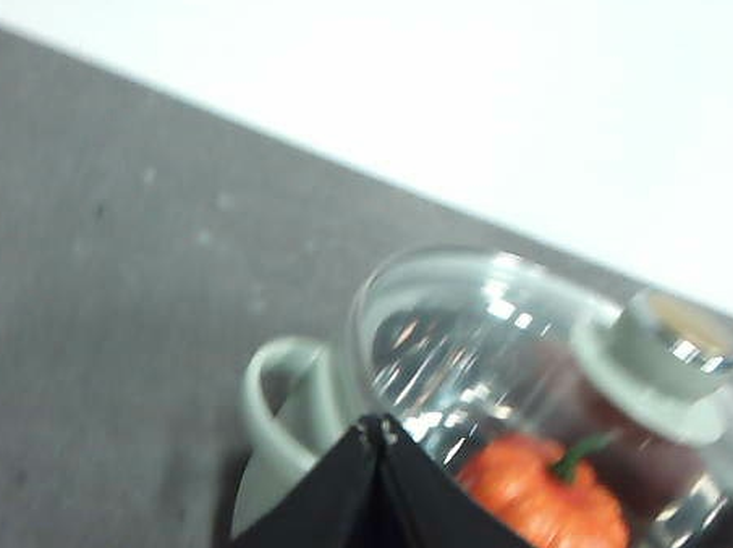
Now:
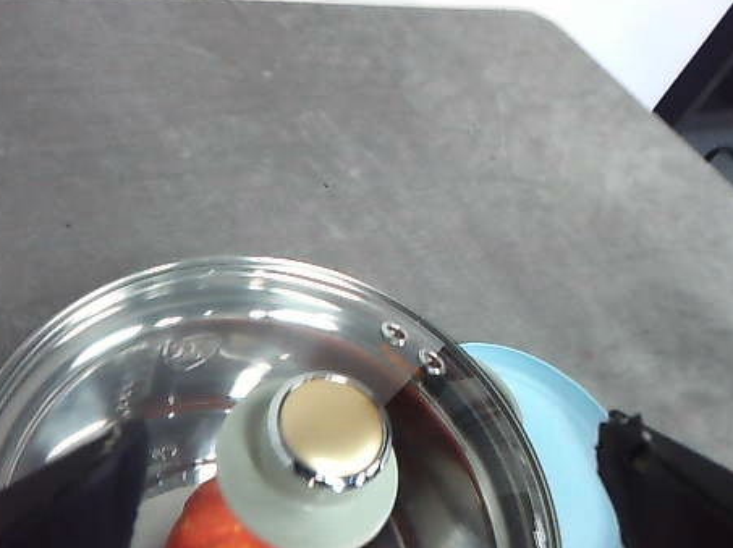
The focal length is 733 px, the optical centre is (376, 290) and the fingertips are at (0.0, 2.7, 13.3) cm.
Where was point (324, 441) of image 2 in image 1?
[692, 330]
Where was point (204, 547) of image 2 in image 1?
[499, 465]
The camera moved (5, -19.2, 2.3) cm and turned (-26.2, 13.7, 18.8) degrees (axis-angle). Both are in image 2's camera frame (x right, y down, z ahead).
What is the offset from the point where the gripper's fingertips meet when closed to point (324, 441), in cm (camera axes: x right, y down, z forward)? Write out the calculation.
Match in image 1: (692, 330)
Lens distortion: small
Corrected for the turn = (692, 330) rotated by (26.2, -13.7, -18.8) degrees = (462, -92)
Parallax in y = -92 - 441 = -533 px
Pixels from centre = -92 - 290 = -382 px
Depth = (focal length × move down - pixels from centre × move ahead) / parallax = (733 × (-19.2) - (-382) × 2.3) / (-533) = (-14073.6 - (-878.6)) / (-533) = -13195 / (-533) = 24.8 cm
Right of the camera = (x - centre x) × depth / focal length = (324 - 376) × 24.8 / 733 = -1.8 cm
Down from the camera = (y - centre y) × depth / focal length = (441 - 290) × 24.8 / 733 = 5.1 cm
Offset = (right, down, depth) - fingertips = (-1.8, 5.1, 24.8) - (0.0, 2.7, 13.3) = (-1.8, 2.4, 11.5) cm
Is that point where the fingertips would close? no
